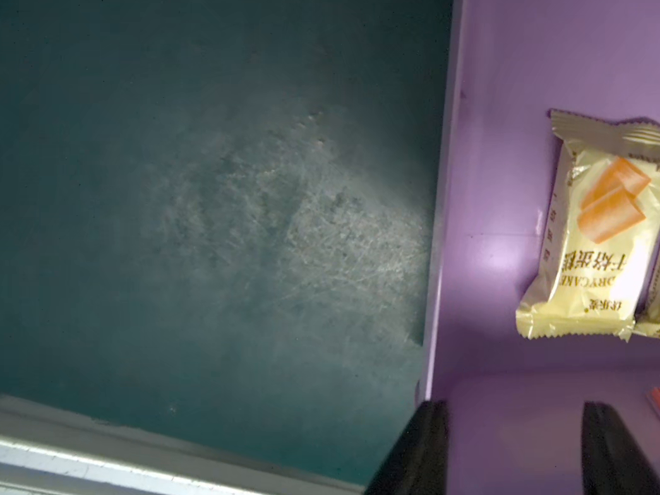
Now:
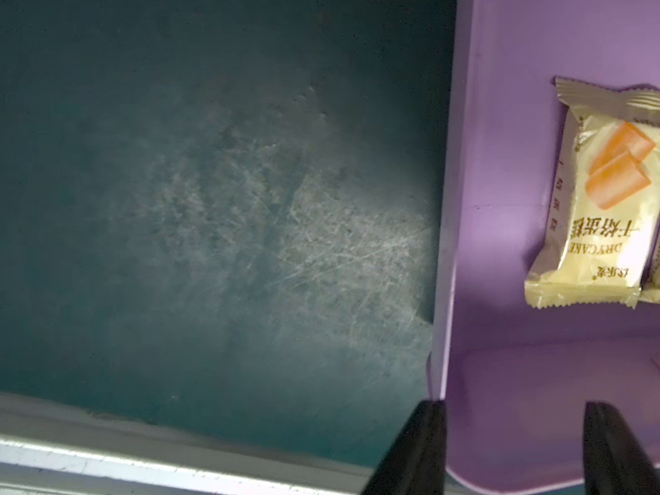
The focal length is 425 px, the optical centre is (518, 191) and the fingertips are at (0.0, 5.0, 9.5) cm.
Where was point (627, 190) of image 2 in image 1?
[620, 225]
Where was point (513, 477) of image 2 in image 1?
out of view
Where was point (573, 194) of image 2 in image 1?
[565, 228]
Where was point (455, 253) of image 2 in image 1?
[446, 280]
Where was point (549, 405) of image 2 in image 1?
[538, 436]
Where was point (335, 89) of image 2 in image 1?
[334, 118]
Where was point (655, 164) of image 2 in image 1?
[650, 199]
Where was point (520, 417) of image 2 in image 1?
[509, 447]
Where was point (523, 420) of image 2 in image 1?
[512, 451]
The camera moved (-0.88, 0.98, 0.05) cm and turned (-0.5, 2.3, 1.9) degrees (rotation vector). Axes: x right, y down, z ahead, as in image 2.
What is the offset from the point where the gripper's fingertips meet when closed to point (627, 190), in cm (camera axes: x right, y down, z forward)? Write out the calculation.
Match in image 1: (620, 225)
Lens distortion: small, but non-square pixels can throw off triangulation
Depth by eye: about 16.8 cm
Right of the camera = (x - centre x) * depth / focal length = (627 - 518) * 16.8 / 425 = 4.3 cm
Down from the camera = (y - centre y) * depth / focal length = (190 - 191) * 16.8 / 425 = 0.0 cm
Offset = (right, down, depth) - fingertips = (4.3, 0.0, 16.8) - (0.0, 5.0, 9.5) = (4.3, -5.0, 7.3) cm
Would the fingertips close on that exact spot? no
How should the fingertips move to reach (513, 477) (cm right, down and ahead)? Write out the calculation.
Match in image 1: out of view, so can't triangulate
Depth by eye: about 13.4 cm
Right of the camera: about -0.2 cm
Down from the camera: about 8.4 cm
Offset = (right, down, depth) - fingertips = (-0.2, 8.4, 13.4) - (0.0, 5.0, 9.5) = (-0.2, 3.4, 3.9) cm
Would the fingertips close on that exact spot? no
